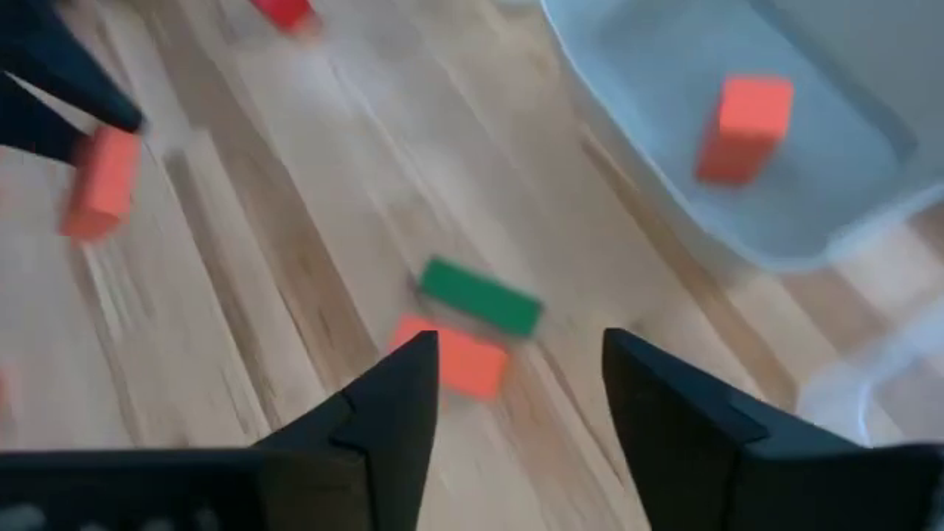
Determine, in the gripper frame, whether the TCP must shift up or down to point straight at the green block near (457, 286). Down
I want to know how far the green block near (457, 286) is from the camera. Around 0.290 m
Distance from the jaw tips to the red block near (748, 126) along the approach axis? Around 0.138 m
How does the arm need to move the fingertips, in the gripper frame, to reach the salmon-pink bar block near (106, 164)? 0.195 m left / 0.021 m up / 0.141 m forward
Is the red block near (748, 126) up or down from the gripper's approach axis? Up
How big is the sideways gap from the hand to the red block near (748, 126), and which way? 0.117 m right
